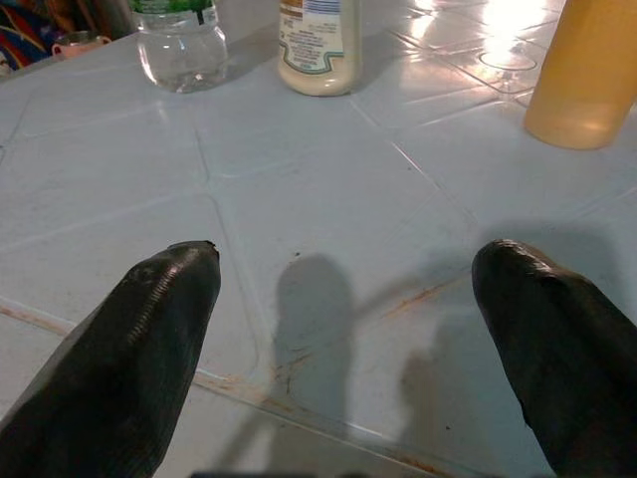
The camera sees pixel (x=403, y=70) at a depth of 12.8 inches.
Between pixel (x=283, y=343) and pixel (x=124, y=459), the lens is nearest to pixel (x=124, y=459).
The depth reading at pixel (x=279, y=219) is 7.3 inches.
